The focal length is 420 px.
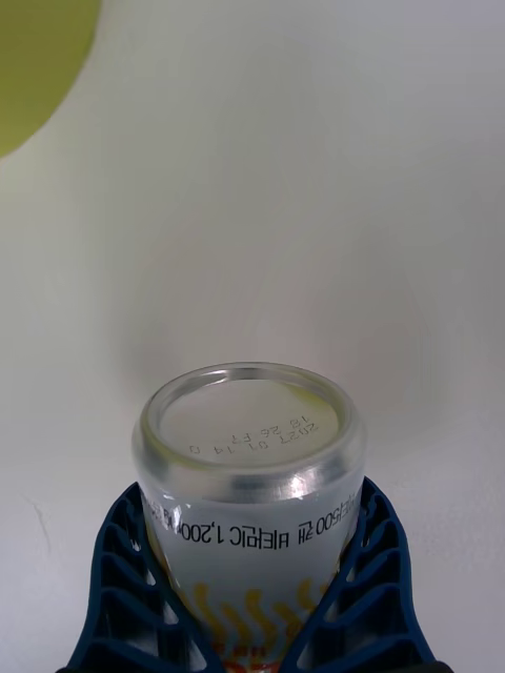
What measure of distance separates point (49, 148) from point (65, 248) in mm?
39

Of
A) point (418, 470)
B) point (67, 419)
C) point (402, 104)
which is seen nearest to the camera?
point (402, 104)

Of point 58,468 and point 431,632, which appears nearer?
point 431,632

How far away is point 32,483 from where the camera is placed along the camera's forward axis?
0.19 metres

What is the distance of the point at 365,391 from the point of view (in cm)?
15.1

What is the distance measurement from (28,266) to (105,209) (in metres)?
0.04

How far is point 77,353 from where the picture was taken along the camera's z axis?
0.573ft

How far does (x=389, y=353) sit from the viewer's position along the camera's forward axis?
0.15 meters

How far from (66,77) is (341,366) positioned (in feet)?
0.49

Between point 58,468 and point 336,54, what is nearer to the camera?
point 336,54

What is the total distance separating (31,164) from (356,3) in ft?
0.43

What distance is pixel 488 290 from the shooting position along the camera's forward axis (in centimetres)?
13.6

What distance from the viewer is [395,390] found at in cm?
14.9

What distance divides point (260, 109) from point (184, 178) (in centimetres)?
3.5

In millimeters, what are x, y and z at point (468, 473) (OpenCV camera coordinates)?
(80, 49, 149)

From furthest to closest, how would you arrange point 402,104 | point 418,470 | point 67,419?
point 67,419
point 418,470
point 402,104

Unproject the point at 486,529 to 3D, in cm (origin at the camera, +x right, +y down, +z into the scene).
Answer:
(8.8, 7.0, 15.1)

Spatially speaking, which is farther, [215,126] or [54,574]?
[54,574]

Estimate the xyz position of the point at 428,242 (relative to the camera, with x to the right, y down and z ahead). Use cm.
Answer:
(6.0, -3.2, 13.7)

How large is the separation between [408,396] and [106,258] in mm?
126

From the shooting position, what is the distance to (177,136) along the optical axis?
0.488ft

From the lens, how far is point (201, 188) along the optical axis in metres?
0.15

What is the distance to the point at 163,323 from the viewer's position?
16.4cm
